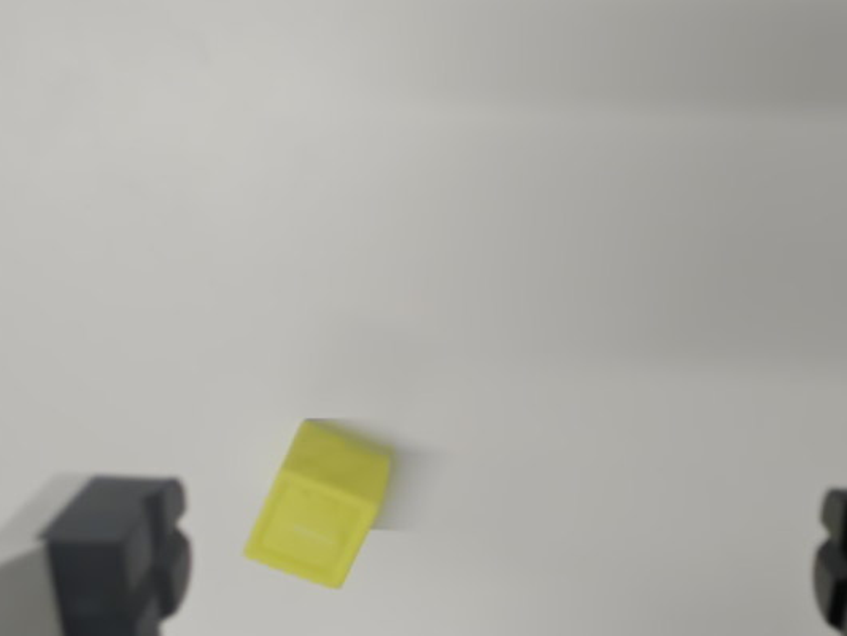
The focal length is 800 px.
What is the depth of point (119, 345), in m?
0.438
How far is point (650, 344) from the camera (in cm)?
44.6
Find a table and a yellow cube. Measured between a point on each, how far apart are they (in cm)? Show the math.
Table: pixel (512, 145), depth ≈ 41.1 cm
Yellow cube: pixel (318, 504), depth ≈ 41.2 cm
Gap across the image ≈ 20.8 cm
Depth gap = 41.2 - 41.1 = 0.1 cm
Distance = √(gap across the image² + depth gap²) = √(20.8² + 0.1²) = 20.8 cm
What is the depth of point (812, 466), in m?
0.472
